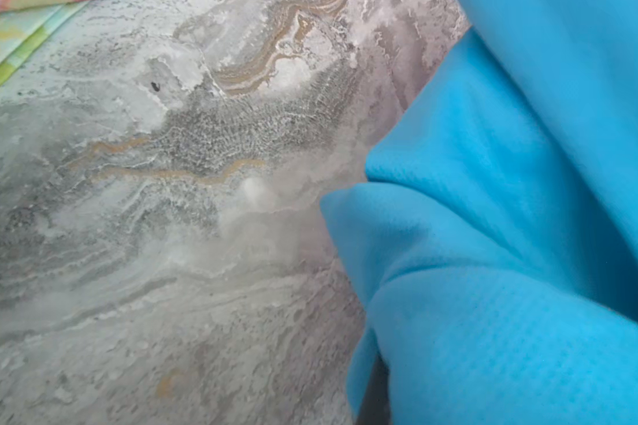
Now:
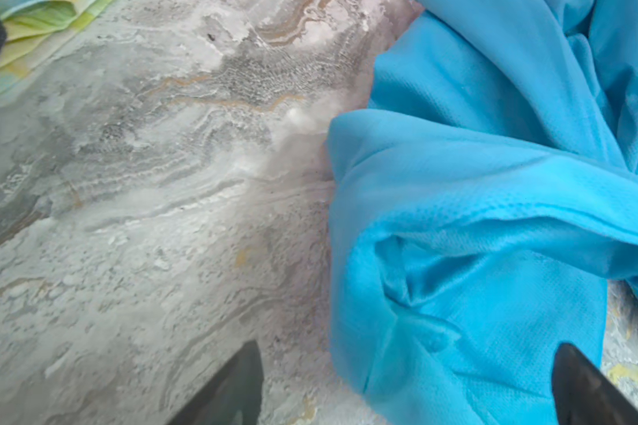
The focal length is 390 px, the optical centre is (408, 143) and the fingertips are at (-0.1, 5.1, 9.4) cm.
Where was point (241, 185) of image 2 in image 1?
[173, 285]
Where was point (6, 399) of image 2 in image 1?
out of view
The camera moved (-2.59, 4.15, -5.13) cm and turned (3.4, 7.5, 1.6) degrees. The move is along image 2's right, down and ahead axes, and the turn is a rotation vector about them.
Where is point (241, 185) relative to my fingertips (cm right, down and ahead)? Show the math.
Same point in image 1: (173, 285)
Lens distortion: small
With the camera's turn undone = (173, 285) rotated by (-3.4, -7.5, -1.6) degrees = (94, 335)
Shift in y = 335 - 185 = 150 px
Pixels from centre = 335 - 143 = 192 px
Depth = (focal length · move down - pixels from centre · move ahead) / shift = (390 · 4.15 - 192 · (-5.13)) / 150 = (1618.5 - (-984.96)) / 150 = 2603.46 / 150 = 17.4 cm
Right of the camera ≈ -7.4 cm
Down from the camera ≈ 1.7 cm
Offset = (right, down, depth) - fingertips = (-7.4, 1.7, 17.4) - (-0.1, 5.1, 9.4) = (-7.3, -3.4, 8.0) cm
Is that point where the fingertips would close? no
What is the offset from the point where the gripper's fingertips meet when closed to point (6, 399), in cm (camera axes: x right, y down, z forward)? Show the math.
Same point in image 1: out of view, so can't triangulate
Depth ≈ 13.0 cm
Right of the camera ≈ -13.4 cm
Down from the camera ≈ 8.0 cm
Offset = (right, down, depth) - fingertips = (-13.4, 8.0, 13.0) - (-0.1, 5.1, 9.4) = (-13.3, 2.9, 3.6) cm
Is that point where the fingertips would close? no
